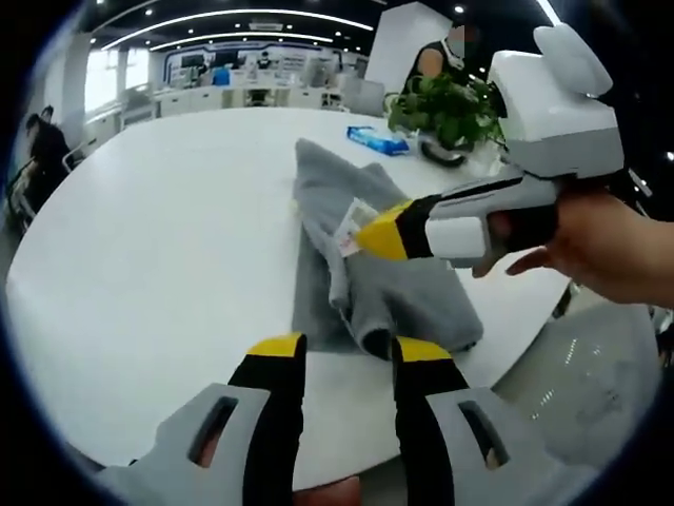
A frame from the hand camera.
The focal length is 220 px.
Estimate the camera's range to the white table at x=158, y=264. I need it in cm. 17.3 cm
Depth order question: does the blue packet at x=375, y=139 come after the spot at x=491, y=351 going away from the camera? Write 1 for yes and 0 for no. 1
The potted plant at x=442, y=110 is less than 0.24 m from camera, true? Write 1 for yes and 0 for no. 0
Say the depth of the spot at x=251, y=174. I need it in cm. 34.3 cm
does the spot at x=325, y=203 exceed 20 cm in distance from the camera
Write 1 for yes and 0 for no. 1
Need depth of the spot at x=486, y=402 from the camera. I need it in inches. 1.9 in
